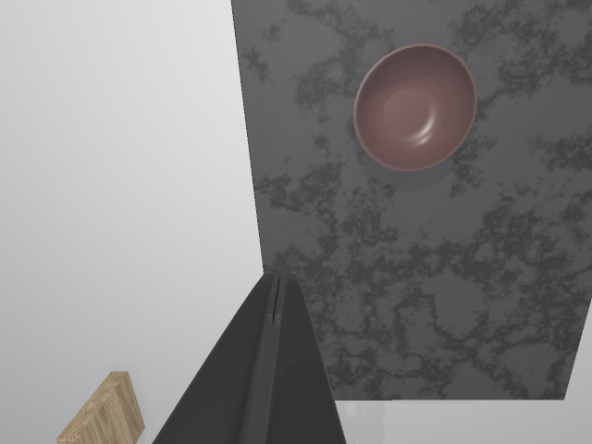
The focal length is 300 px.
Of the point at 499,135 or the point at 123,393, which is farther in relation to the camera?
the point at 123,393

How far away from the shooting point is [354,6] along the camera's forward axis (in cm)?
38.0

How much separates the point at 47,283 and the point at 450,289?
5.877 ft

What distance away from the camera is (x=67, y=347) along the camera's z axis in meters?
1.62

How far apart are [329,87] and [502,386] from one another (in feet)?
1.97

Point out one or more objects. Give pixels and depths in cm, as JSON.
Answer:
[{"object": "bowl", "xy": [414, 107], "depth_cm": 40.9}]

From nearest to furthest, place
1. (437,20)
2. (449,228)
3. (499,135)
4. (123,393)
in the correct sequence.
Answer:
(437,20), (499,135), (449,228), (123,393)

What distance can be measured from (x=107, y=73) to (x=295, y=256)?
1.17 m

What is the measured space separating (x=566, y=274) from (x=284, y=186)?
46.2cm

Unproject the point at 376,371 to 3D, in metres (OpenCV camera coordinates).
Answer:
(0.148, 0.276, 0.560)

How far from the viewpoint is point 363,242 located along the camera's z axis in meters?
0.48

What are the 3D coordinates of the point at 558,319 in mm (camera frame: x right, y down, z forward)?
(434, 161, 502)

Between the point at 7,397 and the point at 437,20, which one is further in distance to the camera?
the point at 7,397

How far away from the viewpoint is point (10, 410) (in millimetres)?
1802

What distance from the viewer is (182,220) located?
1.34 metres

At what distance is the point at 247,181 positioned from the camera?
1.27 metres

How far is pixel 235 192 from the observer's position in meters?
1.28

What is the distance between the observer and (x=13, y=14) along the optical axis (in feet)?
3.67
